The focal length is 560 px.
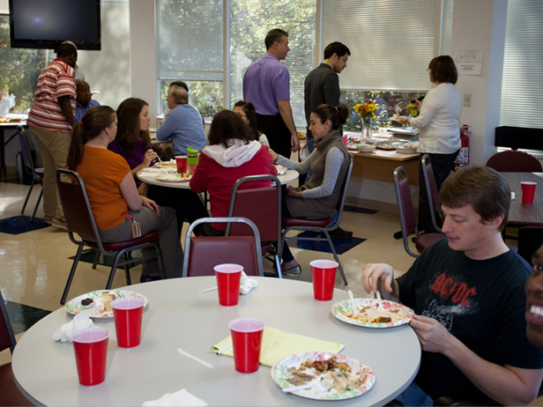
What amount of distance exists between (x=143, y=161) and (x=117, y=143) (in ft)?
0.71

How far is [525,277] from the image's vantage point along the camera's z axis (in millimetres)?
1431

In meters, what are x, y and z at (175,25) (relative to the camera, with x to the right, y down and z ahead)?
(-1.30, -2.43, 7.61)

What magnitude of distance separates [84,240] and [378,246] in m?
2.44

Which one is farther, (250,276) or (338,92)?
(338,92)

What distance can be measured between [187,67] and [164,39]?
1.71 ft

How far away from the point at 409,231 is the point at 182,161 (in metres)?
1.58

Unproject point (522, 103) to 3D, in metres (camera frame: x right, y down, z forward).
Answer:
(2.42, -0.96, 5.33)

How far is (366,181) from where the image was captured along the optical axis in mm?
6043

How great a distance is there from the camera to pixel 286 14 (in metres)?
6.75

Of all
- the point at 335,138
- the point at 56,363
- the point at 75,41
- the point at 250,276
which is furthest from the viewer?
the point at 75,41

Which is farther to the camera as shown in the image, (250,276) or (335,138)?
(335,138)

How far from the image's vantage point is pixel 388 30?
5.91 metres

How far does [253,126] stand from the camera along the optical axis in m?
4.43

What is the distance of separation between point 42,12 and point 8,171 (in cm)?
247

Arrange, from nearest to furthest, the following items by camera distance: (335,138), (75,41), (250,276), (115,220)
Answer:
(250,276)
(115,220)
(335,138)
(75,41)

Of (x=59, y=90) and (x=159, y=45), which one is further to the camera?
(x=159, y=45)

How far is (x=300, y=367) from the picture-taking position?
1246 millimetres

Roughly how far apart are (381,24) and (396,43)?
281 millimetres

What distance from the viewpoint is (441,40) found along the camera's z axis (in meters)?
5.56

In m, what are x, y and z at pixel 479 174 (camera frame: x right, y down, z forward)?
(0.59, -0.08, 1.57)

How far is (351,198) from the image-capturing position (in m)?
6.23

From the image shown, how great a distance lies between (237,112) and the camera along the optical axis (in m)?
4.45
